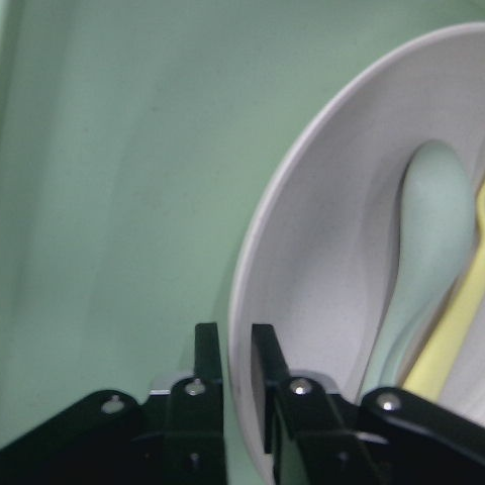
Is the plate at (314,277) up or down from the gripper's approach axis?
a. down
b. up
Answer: b.
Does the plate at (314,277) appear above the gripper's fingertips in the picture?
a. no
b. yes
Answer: b.
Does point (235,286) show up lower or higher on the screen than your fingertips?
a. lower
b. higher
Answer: b.
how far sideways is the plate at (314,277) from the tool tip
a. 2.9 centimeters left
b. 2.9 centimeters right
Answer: b.
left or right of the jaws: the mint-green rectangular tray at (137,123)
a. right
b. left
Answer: b.
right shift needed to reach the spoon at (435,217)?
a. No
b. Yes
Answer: b.
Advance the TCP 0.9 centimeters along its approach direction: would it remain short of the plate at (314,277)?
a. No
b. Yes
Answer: b.
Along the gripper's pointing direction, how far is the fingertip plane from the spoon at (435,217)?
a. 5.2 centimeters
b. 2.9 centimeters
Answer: b.
